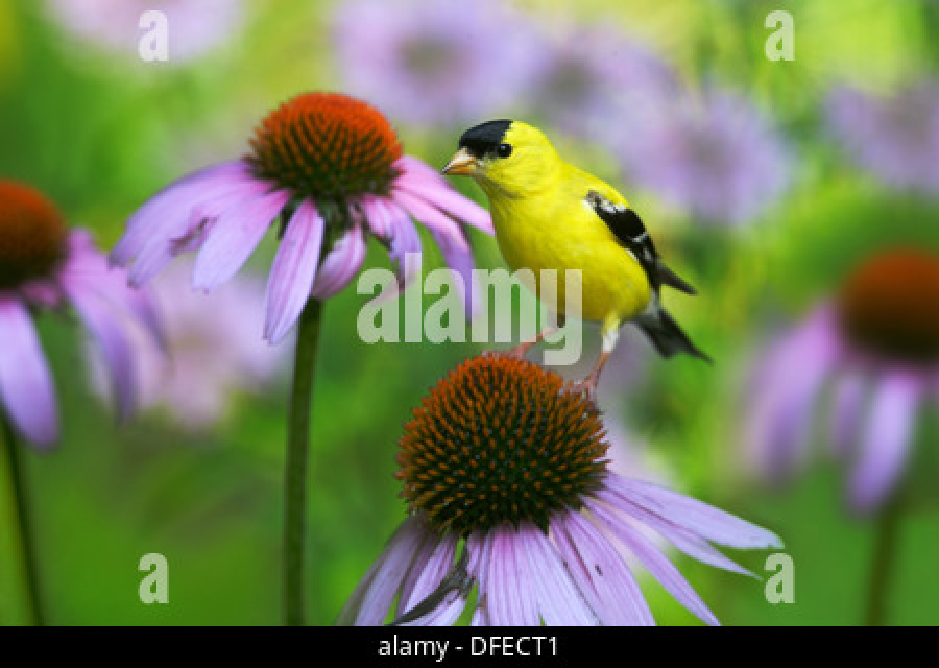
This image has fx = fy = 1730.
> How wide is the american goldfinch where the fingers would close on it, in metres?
Roughly 0.058 metres
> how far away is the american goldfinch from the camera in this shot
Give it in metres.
Roughly 0.549 metres
